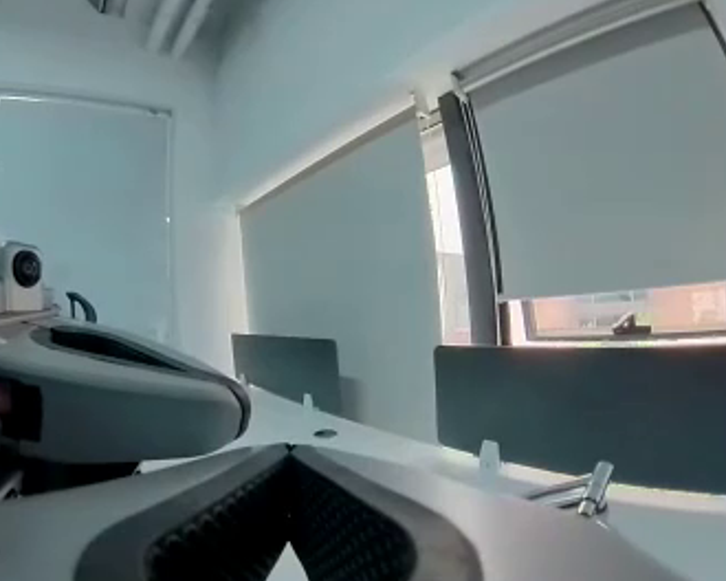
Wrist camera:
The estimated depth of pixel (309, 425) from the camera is 95.8 centimetres.
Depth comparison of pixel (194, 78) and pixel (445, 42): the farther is pixel (194, 78).
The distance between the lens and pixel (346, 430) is 92.3 centimetres.
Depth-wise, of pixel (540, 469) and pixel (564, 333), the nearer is pixel (540, 469).
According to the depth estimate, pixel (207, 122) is 175.5 centimetres from the camera.
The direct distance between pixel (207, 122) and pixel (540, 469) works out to 221.7 centimetres.
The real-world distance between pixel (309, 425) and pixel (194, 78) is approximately 209.8 centimetres.
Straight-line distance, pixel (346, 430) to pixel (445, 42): 110.2 centimetres.
